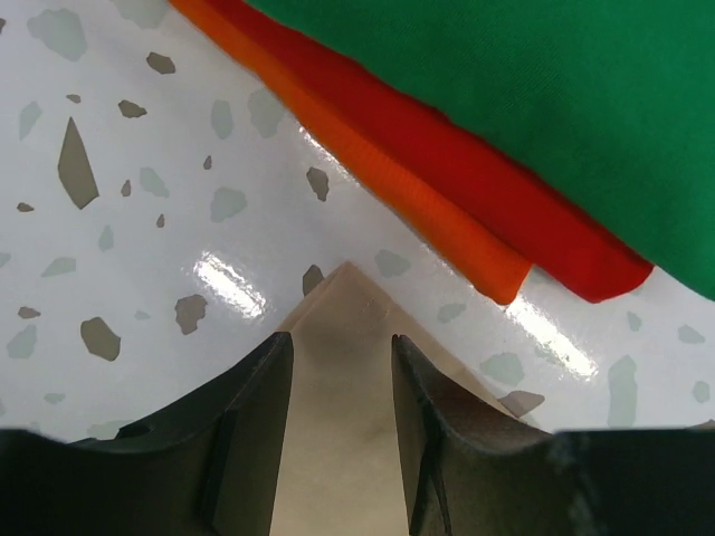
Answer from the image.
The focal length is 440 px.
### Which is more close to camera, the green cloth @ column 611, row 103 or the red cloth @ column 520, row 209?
the green cloth

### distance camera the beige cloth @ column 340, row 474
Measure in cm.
17.9 cm

